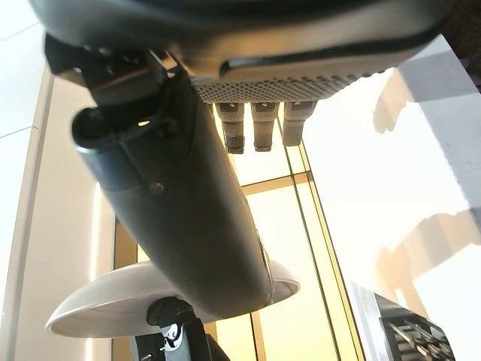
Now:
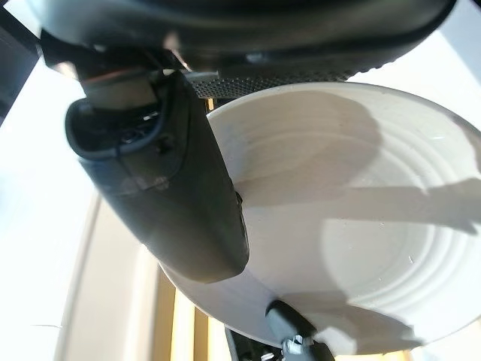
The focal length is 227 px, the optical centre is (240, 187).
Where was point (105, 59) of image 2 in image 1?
on the gripper
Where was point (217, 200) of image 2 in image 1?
on the gripper
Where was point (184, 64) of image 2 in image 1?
on the gripper
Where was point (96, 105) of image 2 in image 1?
on the gripper
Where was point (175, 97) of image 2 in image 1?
on the gripper
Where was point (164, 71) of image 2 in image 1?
on the gripper
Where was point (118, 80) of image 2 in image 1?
on the gripper
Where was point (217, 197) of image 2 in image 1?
on the gripper
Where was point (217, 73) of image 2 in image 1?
on the gripper
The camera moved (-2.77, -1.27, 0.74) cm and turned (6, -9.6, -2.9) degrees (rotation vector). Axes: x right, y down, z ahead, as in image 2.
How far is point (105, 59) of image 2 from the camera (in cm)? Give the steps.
In image 1: it moves with the camera, so can't triangulate
Depth by eye ≈ 4.5 cm
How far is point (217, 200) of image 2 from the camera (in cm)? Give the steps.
In image 1: it moves with the camera, so can't triangulate
Depth by eye ≈ 6.8 cm
